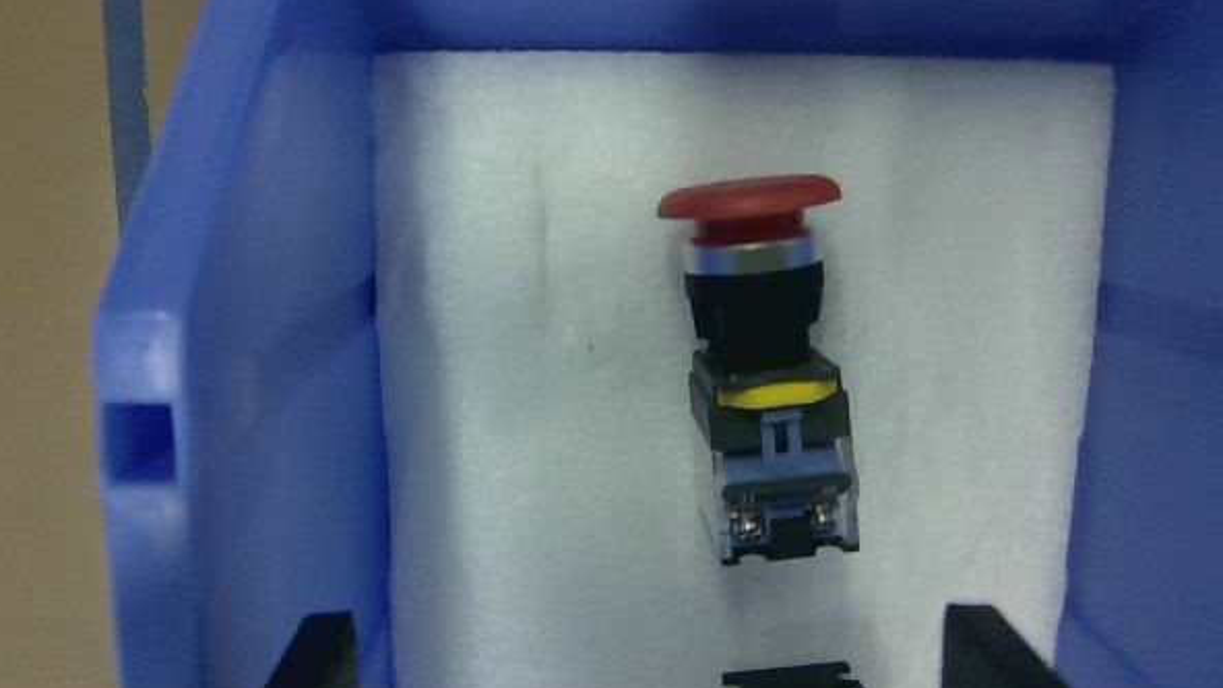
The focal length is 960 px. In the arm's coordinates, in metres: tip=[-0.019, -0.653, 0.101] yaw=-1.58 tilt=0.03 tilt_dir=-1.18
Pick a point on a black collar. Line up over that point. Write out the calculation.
Black collar: at (753, 308)
Where the gripper would land: (612, 497)
Offset right in the image ≈ 0.029 m
Offset up in the image ≈ 0.049 m
Image right, in the arm's axes = (cos(yaw), sin(yaw)) = (cos(-1.58), sin(-1.58)) = (-0.009, -1.000)
Image up, in the arm's axes = (-sin(yaw), cos(yaw)) = (1.000, -0.009)
Move = offset right · image right + offset up · image up = 0.029 · (-0.009, -1.000) + 0.049 · (1.000, -0.009) = (0.049, -0.029) m
New position = tip + move = (-0.019, -0.653) + (0.049, -0.029) = (0.030, -0.682) m
Distance to move = √(0.049² + (-0.029)²) = 0.057 m
Lined up before moving (within 0.02 m)? 0.057 ≥ 0.02, so no
